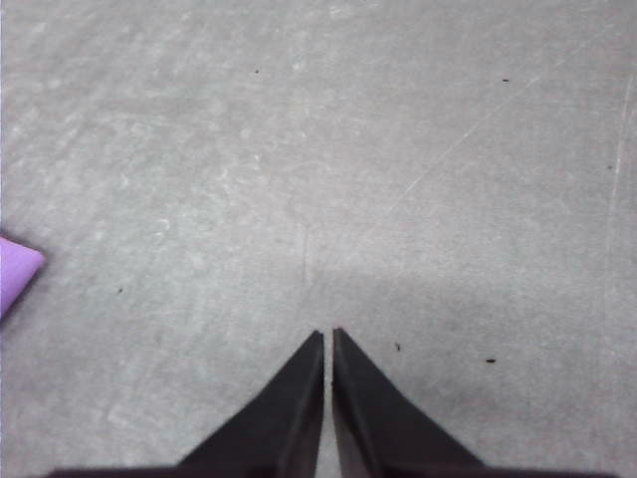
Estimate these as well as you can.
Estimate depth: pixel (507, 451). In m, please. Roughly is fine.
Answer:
0.24 m
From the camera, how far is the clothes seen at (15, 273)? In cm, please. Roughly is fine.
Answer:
31 cm
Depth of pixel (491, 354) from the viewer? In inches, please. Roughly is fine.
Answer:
10 in
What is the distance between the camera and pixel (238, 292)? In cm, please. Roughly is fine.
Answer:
31 cm
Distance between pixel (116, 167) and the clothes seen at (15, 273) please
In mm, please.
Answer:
116 mm
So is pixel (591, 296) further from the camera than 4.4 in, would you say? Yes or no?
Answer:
yes
